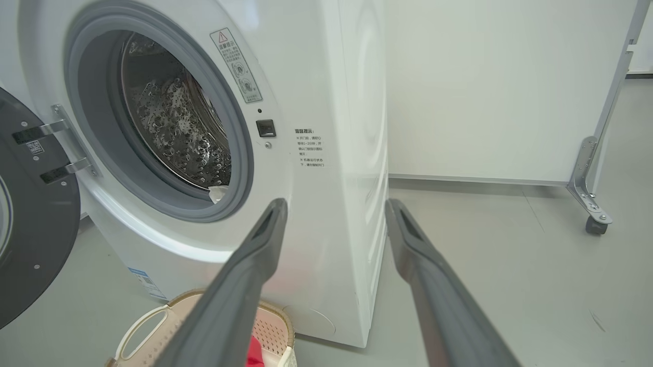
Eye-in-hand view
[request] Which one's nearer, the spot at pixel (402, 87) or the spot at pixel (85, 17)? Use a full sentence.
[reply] The nearer to the camera, of the spot at pixel (402, 87) and the spot at pixel (85, 17), is the spot at pixel (85, 17).
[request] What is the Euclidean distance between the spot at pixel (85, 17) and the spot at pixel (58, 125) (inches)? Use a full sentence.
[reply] As the crow flies, the spot at pixel (85, 17) to the spot at pixel (58, 125) is 8.4 inches.
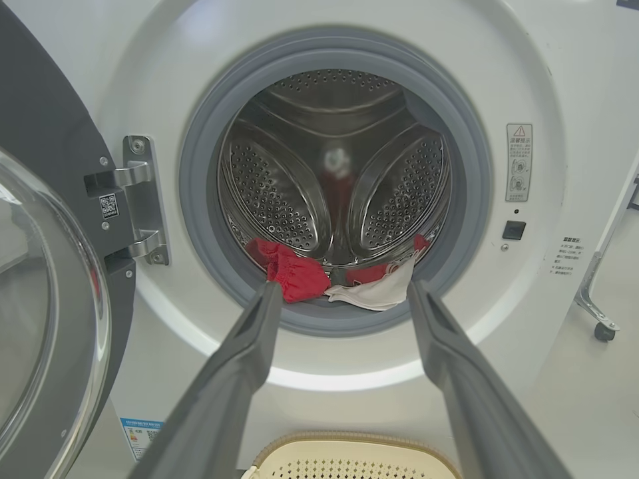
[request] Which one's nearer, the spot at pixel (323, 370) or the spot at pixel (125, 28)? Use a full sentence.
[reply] The nearer to the camera, of the spot at pixel (323, 370) and the spot at pixel (125, 28), is the spot at pixel (125, 28).
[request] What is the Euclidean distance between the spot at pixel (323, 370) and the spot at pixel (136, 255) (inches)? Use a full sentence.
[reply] As the crow flies, the spot at pixel (323, 370) to the spot at pixel (136, 255) is 10.3 inches.
